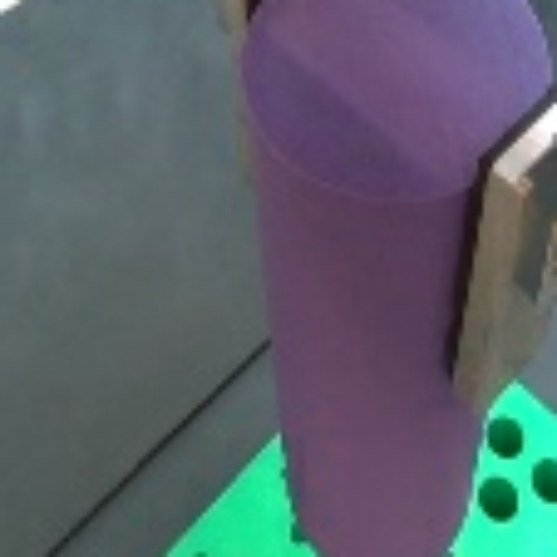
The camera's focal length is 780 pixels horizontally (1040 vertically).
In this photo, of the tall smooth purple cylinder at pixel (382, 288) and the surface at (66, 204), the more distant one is the surface at (66, 204).
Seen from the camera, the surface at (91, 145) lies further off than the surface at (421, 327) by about 35.1 cm.
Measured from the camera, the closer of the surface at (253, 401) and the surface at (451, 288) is the surface at (451, 288).
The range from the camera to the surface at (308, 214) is 11.7 cm.
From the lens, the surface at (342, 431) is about 14.5 cm away.
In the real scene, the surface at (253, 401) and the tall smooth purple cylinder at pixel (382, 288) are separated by 39.7 cm, point to point.
